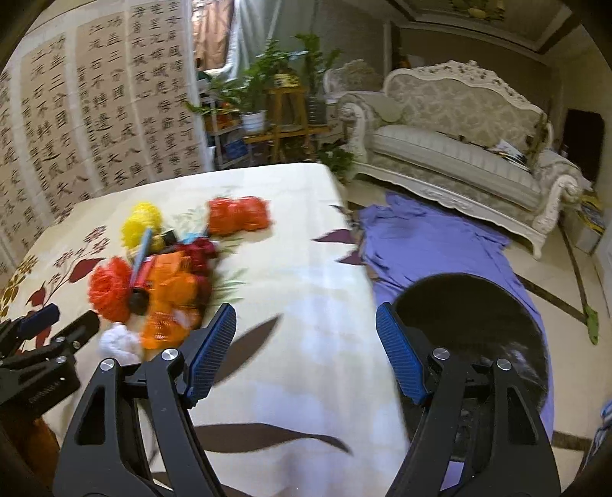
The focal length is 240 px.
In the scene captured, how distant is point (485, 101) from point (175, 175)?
234.3 cm

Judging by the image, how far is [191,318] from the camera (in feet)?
0.559

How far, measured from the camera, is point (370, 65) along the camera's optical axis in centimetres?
321.2

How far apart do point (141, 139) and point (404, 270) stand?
1.419 m

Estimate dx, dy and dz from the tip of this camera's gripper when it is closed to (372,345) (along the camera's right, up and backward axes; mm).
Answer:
(50, -41, -40)

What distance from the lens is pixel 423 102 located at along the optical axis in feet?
5.228

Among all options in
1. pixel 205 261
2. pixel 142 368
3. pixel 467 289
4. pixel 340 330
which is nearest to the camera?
pixel 142 368

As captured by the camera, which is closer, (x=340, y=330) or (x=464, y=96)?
(x=340, y=330)

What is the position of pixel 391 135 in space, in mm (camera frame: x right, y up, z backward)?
(570, 757, -1406)

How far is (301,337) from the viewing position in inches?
7.06

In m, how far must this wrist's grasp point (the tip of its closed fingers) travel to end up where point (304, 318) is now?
0.068

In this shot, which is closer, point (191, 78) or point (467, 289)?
point (467, 289)

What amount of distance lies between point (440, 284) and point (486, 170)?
1.274 m

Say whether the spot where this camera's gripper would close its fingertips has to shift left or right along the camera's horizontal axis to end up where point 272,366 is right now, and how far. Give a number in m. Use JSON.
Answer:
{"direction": "left", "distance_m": 0.027}

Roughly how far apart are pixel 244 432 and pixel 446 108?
2242 millimetres

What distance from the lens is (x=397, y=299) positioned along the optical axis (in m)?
0.282

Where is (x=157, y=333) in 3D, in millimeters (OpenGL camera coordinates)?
(-122, -71, -155)

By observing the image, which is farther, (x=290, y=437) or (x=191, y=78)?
(x=191, y=78)

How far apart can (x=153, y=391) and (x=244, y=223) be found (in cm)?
24.6

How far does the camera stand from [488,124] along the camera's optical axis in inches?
50.97

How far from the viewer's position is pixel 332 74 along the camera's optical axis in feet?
8.310

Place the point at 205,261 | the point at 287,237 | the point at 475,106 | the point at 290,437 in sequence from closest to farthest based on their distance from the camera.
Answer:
1. the point at 290,437
2. the point at 205,261
3. the point at 287,237
4. the point at 475,106

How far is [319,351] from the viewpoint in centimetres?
16.9

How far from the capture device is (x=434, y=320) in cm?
32.7

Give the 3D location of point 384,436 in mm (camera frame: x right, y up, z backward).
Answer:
(51, -126, -113)

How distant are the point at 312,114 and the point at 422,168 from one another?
0.798m

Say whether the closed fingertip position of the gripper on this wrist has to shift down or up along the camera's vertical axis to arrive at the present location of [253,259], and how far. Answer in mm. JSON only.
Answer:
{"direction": "up", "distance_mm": 23}
